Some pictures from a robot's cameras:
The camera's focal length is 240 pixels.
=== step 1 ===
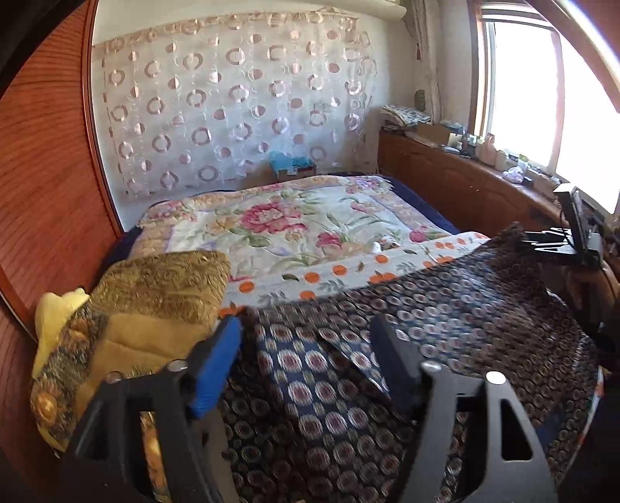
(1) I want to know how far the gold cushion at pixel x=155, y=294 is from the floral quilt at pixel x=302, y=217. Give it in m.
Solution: 0.81 m.
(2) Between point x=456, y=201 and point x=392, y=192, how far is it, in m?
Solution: 0.55 m.
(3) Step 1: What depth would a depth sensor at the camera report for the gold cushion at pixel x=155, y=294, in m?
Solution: 0.21 m.
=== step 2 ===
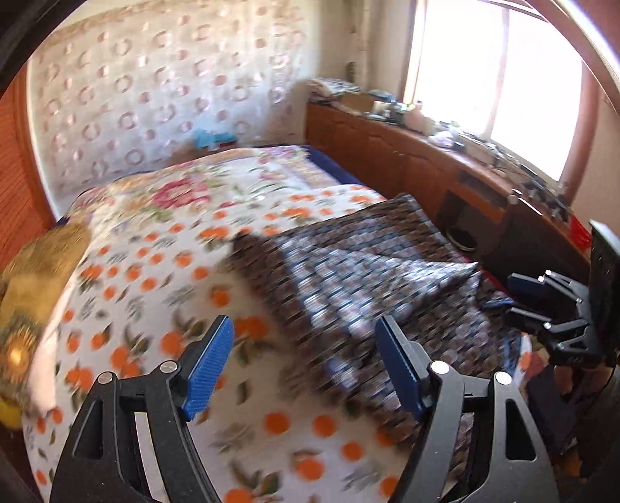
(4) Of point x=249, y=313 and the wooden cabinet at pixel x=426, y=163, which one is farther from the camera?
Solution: The wooden cabinet at pixel x=426, y=163.
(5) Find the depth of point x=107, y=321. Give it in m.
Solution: 0.19 m.
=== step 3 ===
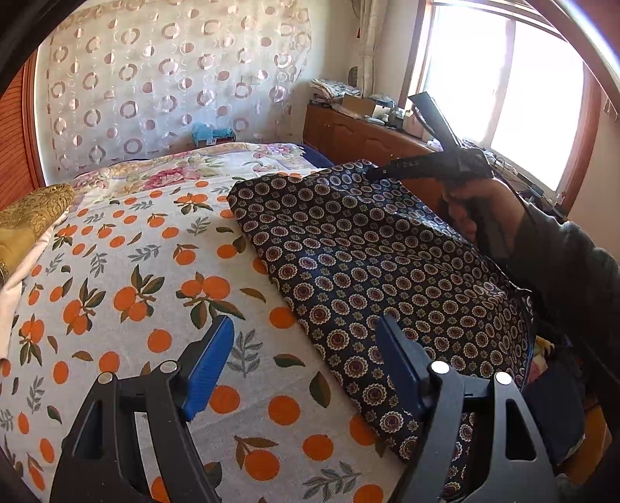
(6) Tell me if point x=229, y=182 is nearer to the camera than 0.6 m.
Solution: Yes.
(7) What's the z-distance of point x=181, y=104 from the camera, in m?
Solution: 1.35 m.
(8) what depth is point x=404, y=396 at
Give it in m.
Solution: 0.07 m.
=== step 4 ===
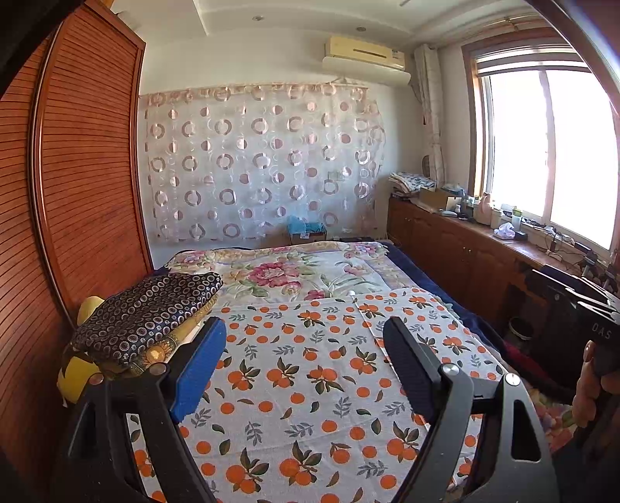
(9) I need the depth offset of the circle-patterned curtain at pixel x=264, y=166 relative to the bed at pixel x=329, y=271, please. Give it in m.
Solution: 0.67 m.
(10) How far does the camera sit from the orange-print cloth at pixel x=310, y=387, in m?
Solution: 0.32 m.
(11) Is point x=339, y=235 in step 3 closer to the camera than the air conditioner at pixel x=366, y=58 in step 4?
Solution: Yes.
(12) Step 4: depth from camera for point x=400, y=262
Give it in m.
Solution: 1.35 m.
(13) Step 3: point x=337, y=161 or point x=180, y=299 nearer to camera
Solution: Point x=180, y=299.
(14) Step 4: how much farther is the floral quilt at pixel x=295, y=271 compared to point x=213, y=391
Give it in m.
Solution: 0.94 m.
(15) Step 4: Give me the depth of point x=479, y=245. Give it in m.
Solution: 1.22 m.
